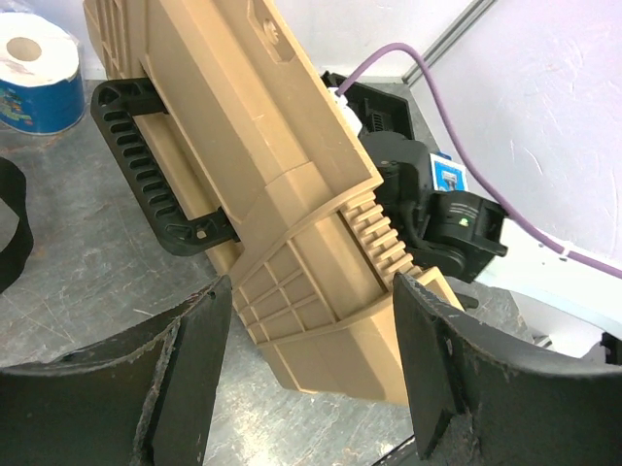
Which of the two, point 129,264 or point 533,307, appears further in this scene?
point 533,307

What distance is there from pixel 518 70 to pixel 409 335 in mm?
883

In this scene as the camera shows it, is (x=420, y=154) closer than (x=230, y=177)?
No

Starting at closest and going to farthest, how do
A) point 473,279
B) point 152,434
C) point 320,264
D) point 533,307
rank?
point 152,434 → point 320,264 → point 473,279 → point 533,307

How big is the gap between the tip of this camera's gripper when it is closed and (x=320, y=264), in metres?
0.052

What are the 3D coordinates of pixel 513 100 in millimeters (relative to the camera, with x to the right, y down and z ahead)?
(432, -294, 828)

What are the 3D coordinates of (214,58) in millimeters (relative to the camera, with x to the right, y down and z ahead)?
(-58, -99, 212)

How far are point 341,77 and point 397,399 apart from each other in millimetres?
752

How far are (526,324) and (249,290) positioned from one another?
2.567ft

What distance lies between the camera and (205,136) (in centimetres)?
24.9

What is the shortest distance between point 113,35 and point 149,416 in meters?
0.344

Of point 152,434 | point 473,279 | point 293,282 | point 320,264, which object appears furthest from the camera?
point 473,279

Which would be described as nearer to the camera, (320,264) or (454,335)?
(454,335)

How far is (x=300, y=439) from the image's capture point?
0.539 m

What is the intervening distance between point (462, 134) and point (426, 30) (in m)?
0.257

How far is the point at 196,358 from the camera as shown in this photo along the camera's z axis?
0.343 feet

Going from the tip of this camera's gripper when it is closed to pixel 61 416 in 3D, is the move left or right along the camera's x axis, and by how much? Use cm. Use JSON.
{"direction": "left", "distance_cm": 3.4}

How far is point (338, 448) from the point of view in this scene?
56.0 centimetres

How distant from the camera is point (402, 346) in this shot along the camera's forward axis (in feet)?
0.427

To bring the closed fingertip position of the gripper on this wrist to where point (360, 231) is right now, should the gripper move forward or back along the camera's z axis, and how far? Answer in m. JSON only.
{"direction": "forward", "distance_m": 0.049}

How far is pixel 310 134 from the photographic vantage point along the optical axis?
0.678ft

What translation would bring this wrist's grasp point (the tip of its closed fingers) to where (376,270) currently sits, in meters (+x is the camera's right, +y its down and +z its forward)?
(0.033, -0.001, 0.047)

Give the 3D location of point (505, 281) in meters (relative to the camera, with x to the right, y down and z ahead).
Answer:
(0.185, 0.046, 0.372)

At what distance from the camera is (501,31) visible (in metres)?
0.820

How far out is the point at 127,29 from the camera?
278 mm

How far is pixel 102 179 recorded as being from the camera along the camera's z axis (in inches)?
21.33

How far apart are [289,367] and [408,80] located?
0.917 m
